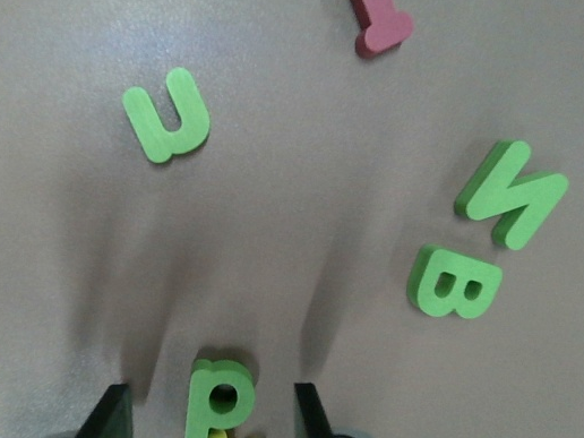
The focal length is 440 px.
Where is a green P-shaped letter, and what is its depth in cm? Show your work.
Pixel: (222, 395)
Edges: (188, 402), (252, 409)
Size in the image = √((252 - 188)² + (409 - 402)²) = 64 px
Actual size ≈ 2.4 cm
Distance from the camera = focal length × actual size / size in the image = 440 × 2.4 / 64 = 16.5 cm
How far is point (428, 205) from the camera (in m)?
0.160
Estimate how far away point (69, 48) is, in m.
0.133
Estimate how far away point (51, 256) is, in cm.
14.6
